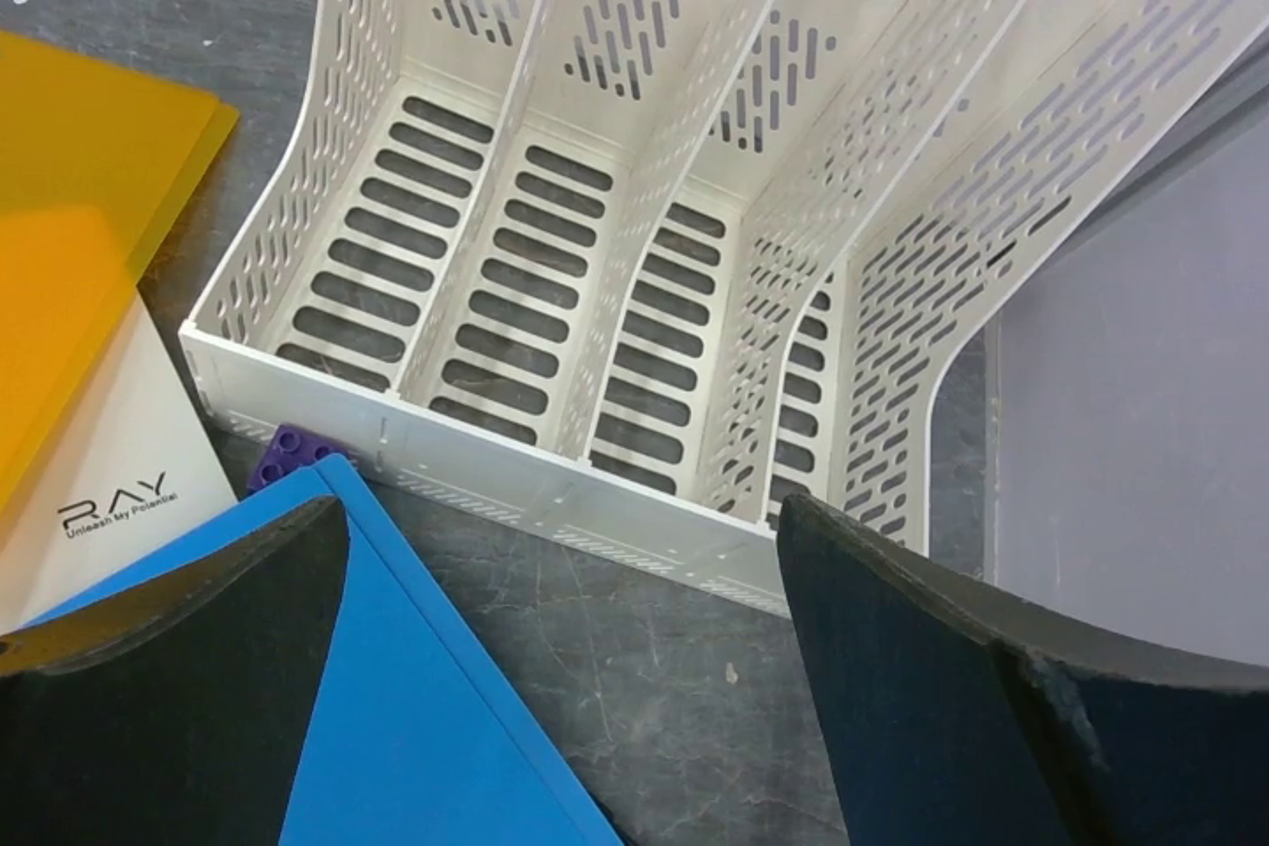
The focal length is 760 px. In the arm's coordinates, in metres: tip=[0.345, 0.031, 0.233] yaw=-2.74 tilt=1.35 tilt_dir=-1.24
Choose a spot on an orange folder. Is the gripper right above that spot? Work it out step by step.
Orange folder: pixel (20, 157)
Where the gripper would land: (439, 657)
Offset right in the picture ≈ -0.215 m
Offset up in the picture ≈ 0.225 m
Picture right, in the arm's axes = (cos(yaw), sin(yaw)) = (cos(-2.74), sin(-2.74)) = (-0.920, -0.391)
Picture up, in the arm's axes = (-sin(yaw), cos(yaw)) = (0.391, -0.920)
Move = offset right · picture right + offset up · picture up = -0.215 · (-0.920, -0.391) + 0.225 · (0.391, -0.920) = (0.286, -0.123) m
New position = tip + move = (0.345, 0.031) + (0.286, -0.123) = (0.631, -0.092) m
Distance to move = √(0.286² + (-0.123)²) = 0.311 m
Lined up (within 0.02 m)? 0.311 ≥ 0.02, so no
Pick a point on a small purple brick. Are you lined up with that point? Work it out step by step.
Small purple brick: pixel (295, 448)
Where the gripper would land: (439, 657)
Offset right in the picture ≈ -0.068 m
Offset up in the picture ≈ 0.084 m
Picture right, in the arm's axes = (cos(yaw), sin(yaw)) = (cos(-2.74), sin(-2.74)) = (-0.920, -0.391)
Picture up, in the arm's axes = (-sin(yaw), cos(yaw)) = (0.391, -0.920)
Move = offset right · picture right + offset up · picture up = -0.068 · (-0.920, -0.391) + 0.084 · (0.391, -0.920) = (0.095, -0.051) m
New position = tip + move = (0.345, 0.031) + (0.095, -0.051) = (0.440, -0.020) m
Distance to move = √(0.095² + (-0.051)²) = 0.108 m
Lined up (within 0.02 m)? 0.108 ≥ 0.02, so no
